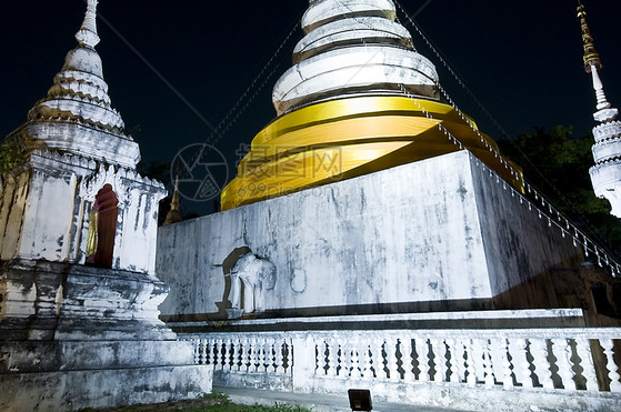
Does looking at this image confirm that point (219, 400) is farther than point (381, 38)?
No

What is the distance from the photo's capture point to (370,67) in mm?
15090

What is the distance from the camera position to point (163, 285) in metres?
8.42

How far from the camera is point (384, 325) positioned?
943 centimetres

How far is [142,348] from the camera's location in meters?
7.56

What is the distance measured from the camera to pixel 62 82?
29.7ft

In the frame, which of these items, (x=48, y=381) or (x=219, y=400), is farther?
(x=219, y=400)

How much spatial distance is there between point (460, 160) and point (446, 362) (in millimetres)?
4066

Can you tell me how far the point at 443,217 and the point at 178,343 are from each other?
5.42 m

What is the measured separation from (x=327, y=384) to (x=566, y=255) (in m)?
9.94

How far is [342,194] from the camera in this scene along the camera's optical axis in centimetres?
1140

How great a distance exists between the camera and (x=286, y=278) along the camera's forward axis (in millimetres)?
11734

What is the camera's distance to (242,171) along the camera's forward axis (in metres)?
15.0

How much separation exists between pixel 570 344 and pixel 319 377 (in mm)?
3712

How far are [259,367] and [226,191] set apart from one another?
21.9 ft

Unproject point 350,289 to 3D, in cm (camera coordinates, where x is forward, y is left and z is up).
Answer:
(1078, -80, -171)

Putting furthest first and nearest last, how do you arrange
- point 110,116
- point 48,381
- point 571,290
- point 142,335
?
point 571,290 > point 110,116 > point 142,335 > point 48,381

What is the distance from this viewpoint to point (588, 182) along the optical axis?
22254 mm

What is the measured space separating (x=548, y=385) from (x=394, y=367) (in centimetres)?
205

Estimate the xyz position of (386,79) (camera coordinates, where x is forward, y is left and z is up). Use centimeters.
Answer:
(1512, -222, 380)

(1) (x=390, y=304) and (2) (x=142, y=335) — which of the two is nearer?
(2) (x=142, y=335)

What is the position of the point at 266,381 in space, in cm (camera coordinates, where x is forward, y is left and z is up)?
(931, 83, -316)

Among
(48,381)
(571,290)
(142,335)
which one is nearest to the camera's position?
(48,381)
